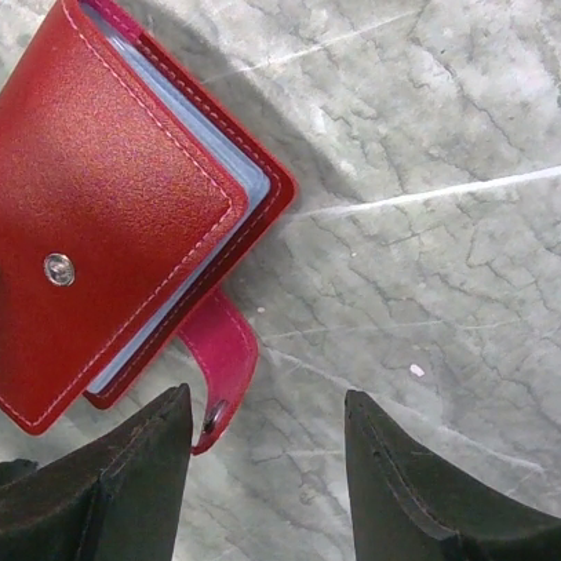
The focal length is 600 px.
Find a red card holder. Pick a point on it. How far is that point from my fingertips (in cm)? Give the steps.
Where the fingertips would meet: at (264, 403), depth: about 14.9 cm
Red card holder: at (88, 210), depth: about 14.5 cm
Forward = object depth - fingertip depth = 14.5 - 14.9 = -0.4 cm
Right of the fingertips: about -4.3 cm
Down from the fingertips: about -4.7 cm
Straight-line distance = sqrt(forward^2 + right^2 + down^2) = sqrt((-0.4)^2 + (-4.3)^2 + (-4.7)^2) = 6.4 cm
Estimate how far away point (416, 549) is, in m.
0.06
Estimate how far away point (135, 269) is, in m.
0.15
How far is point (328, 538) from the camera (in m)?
0.20
